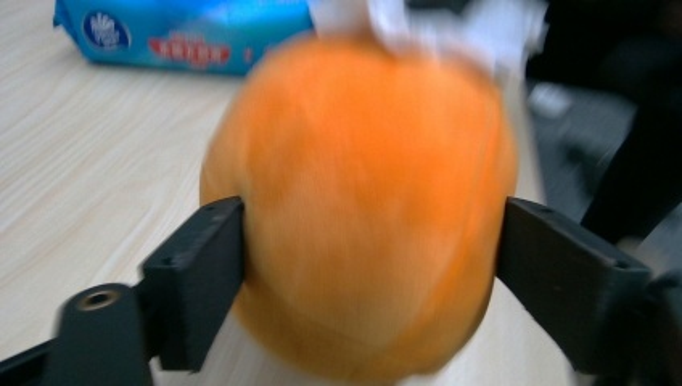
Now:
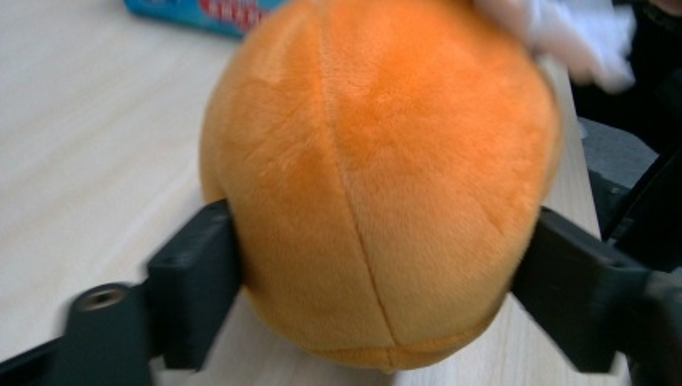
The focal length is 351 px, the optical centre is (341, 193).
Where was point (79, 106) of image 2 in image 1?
[48, 163]
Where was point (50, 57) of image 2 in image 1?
[18, 118]
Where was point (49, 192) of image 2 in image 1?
[26, 249]
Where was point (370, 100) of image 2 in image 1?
[252, 159]
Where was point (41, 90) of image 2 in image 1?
[11, 153]
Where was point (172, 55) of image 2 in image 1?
[132, 99]
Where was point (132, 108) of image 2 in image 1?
[98, 157]
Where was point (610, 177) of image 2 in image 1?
[600, 142]
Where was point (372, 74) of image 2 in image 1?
[252, 136]
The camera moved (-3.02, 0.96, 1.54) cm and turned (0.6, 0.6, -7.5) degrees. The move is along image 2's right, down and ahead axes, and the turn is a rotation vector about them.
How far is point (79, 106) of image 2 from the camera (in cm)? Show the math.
Match in image 1: (48, 163)
Lens distortion: small
With the camera's turn undone = (48, 163) rotated by (-0.6, -0.6, 7.5) degrees = (48, 128)
Shift in x = 48 − 79 = -31 px
Pixels from centre = 48 − 341 = -293 px
Depth = (focal length × move right − pixels from centre × move ahead) / shift = (351 × (-3.02) − (-293) × 1.54) / (-31) = (-1060.02 − (-451.22)) / (-31) = -608.8 / (-31) = 19.6 cm
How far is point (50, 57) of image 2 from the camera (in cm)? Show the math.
Match in image 1: (18, 118)
Lens distortion: small
With the camera's turn undone = (18, 118) rotated by (-0.6, -0.6, 7.5) degrees = (25, 79)
Shift in x = 25 − 50 = -25 px
Pixels from centre = 25 − 341 = -316 px
Depth = (focal length × move right − pixels from centre × move ahead) / shift = (351 × (-3.02) − (-316) × 1.54) / (-25) = (-1060.02 − (-486.64)) / (-25) = -573.38 / (-25) = 22.9 cm
